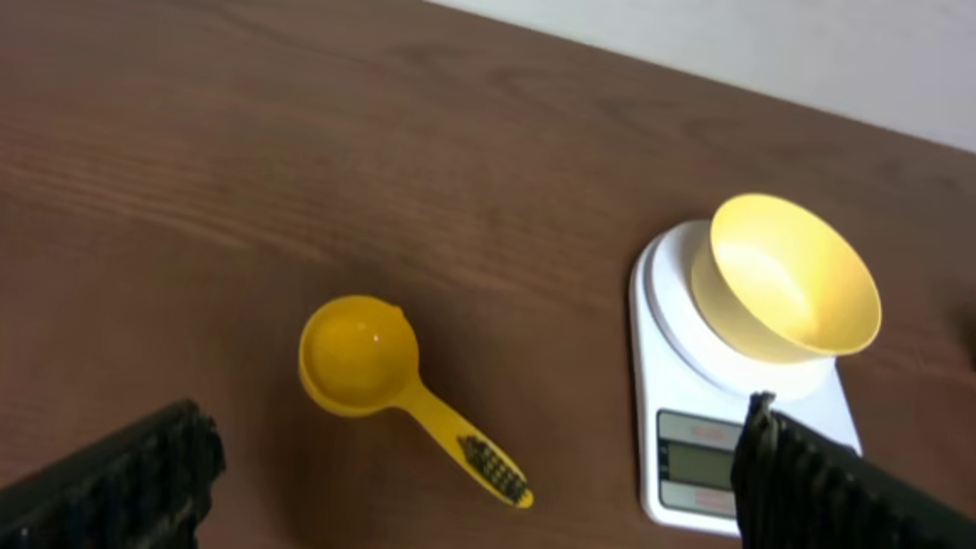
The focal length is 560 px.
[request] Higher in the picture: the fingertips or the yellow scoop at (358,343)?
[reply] the yellow scoop at (358,343)
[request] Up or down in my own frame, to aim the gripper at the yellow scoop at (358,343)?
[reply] down
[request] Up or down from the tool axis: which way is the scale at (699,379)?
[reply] down
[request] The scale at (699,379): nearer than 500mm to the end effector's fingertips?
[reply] yep
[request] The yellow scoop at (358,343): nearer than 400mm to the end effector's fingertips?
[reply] yep
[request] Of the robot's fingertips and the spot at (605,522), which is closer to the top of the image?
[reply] the robot's fingertips
